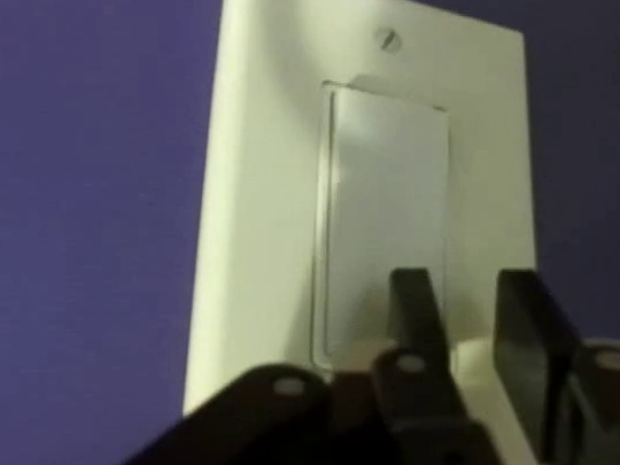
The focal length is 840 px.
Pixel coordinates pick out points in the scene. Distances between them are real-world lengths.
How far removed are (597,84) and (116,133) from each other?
12.9 cm

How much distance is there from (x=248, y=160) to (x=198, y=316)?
3.4 centimetres

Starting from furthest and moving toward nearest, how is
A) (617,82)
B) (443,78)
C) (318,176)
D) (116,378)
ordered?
(617,82), (443,78), (318,176), (116,378)

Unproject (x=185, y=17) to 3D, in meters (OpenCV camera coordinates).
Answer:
(-0.027, -0.047, 0.183)

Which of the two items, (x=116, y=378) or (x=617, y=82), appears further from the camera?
(x=617, y=82)

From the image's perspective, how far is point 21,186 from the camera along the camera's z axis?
0.161m

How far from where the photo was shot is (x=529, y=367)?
0.148m

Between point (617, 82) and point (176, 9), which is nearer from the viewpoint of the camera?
point (176, 9)

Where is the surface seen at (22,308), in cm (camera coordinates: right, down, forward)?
(-5.3, 1.4, 15.6)

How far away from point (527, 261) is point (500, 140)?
0.098 feet

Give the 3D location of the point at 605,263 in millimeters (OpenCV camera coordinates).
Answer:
(73, 8, 208)

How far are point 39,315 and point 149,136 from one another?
1.68 inches

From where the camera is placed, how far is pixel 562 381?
13.3 cm

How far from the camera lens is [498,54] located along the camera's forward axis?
0.210 meters

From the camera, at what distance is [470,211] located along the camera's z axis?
0.193m

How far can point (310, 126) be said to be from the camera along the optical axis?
0.183m

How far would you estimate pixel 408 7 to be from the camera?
20.3 centimetres

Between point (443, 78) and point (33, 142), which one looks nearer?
point (33, 142)

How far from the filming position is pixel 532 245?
0.198 meters

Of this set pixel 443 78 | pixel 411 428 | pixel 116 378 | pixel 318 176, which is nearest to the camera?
pixel 411 428

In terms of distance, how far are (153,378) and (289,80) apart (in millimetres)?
70

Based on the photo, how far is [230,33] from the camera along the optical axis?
0.184 m
